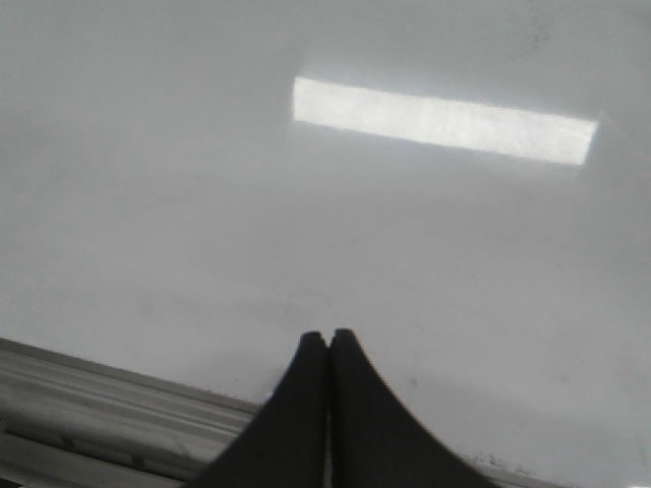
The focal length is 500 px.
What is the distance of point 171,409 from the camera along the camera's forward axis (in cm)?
15.1

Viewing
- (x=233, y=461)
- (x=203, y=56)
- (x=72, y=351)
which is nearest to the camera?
(x=233, y=461)

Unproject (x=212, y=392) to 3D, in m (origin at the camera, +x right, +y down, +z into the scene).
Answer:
(-0.037, 0.051, 0.159)

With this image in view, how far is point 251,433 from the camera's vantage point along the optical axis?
0.075 metres

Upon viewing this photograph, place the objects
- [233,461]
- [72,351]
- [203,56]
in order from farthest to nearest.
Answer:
[203,56] → [72,351] → [233,461]

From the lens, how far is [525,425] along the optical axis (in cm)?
15.6

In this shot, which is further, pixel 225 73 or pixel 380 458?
pixel 225 73

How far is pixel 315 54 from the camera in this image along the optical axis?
179 millimetres

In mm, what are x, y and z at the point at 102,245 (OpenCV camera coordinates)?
(-76, 4, 168)

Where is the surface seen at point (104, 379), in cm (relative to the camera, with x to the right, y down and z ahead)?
(-6.8, 4.4, 15.1)

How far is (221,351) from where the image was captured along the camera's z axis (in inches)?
6.33

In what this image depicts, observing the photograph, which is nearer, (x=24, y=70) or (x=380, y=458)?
(x=380, y=458)

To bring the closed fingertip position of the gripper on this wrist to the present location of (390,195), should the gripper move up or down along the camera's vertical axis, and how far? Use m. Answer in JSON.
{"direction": "up", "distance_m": 0.045}

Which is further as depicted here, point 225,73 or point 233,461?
point 225,73

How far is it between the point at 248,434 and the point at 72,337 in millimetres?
110

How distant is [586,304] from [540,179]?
45 mm

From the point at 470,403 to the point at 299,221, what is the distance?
0.081 metres

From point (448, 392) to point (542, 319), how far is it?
0.041 metres

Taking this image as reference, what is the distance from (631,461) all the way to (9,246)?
0.687 feet

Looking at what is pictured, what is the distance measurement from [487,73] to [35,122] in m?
0.160

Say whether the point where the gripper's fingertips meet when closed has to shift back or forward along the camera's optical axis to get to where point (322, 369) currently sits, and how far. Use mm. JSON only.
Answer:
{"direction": "back", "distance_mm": 23}

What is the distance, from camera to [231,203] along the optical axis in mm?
172

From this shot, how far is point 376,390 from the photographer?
86 millimetres

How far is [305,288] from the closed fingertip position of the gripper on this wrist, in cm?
5.4

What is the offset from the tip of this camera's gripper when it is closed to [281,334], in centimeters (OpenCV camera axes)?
(-1.7, 0.2, 4.8)

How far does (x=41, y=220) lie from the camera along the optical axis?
6.66 inches

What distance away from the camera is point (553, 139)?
178 mm
